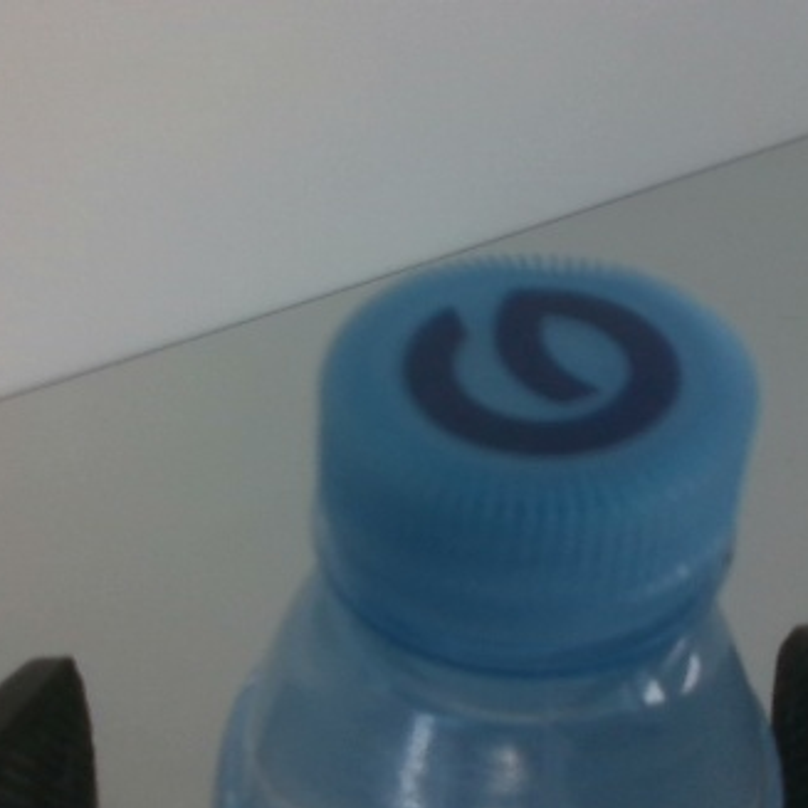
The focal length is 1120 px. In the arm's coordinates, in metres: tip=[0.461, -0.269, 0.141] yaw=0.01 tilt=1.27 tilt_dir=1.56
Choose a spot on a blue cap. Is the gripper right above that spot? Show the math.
Blue cap: at (537, 470)
Spot straight below the gripper: below the picture
Error right in the picture ≈ 0.046 m
Error up in the picture ≈ 0.194 m
Picture right, in the arm's axes = (cos(yaw), sin(yaw)) = (cos(0.01), sin(0.01)) = (1.000, 0.010)
Picture up, in the arm's axes = (-sin(yaw), cos(yaw)) = (-0.010, 1.000)
Move = error right · picture right + error up · picture up = 0.046 · (1.000, 0.010) + 0.194 · (-0.010, 1.000) = (0.044, 0.194) m
New position = tip + move = (0.461, -0.269) + (0.044, 0.194) = (0.505, -0.075) m
Length of the move = √(0.044² + 0.194²) = 0.199 m
Lined up (within 0.02 m)? 0.199 ≥ 0.02, so no
